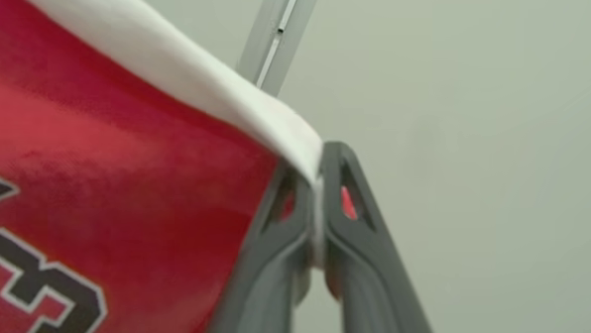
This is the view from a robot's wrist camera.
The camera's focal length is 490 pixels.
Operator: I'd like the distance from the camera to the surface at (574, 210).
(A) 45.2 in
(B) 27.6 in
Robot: (B)
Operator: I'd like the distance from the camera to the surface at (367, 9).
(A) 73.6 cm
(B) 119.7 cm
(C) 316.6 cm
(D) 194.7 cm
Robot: (A)
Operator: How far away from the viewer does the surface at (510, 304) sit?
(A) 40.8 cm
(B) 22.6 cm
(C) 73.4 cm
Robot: (C)
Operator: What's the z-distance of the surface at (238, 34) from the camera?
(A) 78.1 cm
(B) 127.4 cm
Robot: (A)
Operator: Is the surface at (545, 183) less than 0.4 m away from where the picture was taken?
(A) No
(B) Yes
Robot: (A)
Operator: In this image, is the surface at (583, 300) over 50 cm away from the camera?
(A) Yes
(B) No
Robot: (A)
